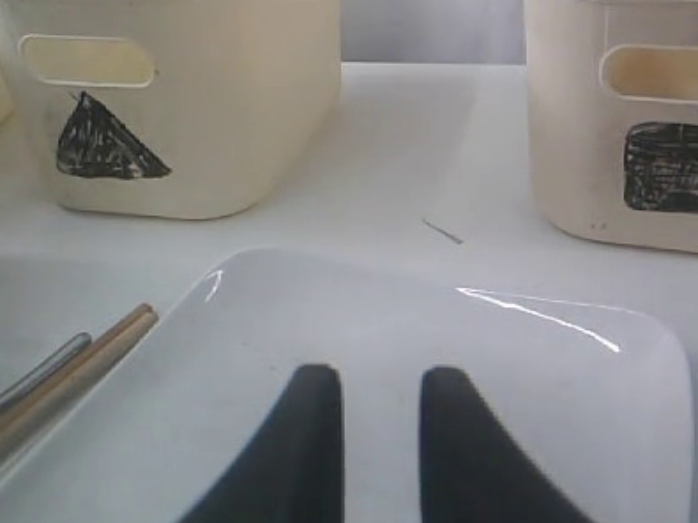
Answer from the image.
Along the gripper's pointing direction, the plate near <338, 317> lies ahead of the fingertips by 30.2 cm.
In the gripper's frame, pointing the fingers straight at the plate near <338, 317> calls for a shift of 1.6 cm to the left and 14.5 cm down.
